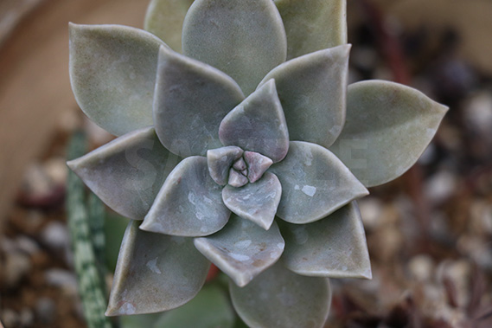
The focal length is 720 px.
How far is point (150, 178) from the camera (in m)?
0.138
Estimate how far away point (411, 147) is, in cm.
14.1
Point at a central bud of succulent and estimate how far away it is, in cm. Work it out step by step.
Pixel: (236, 165)
Edges: (207, 164), (268, 167)
Apparent span = √((268 − 207)² + (167 − 164)²) = 61 px
Real span ≈ 1.2 cm
Depth = focal length × real span / apparent span = 720 × 1.2 / 61 = 14.2 cm
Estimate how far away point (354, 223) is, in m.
0.132
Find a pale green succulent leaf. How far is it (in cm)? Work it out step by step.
Pixel: (386, 130)
Edges: (350, 170), (419, 92)
Apparent span = √((419 − 350)² + (170 − 92)²) = 104 px
Real span ≈ 2.1 cm
Depth = focal length × real span / apparent span = 720 × 2.1 / 104 = 14.5 cm
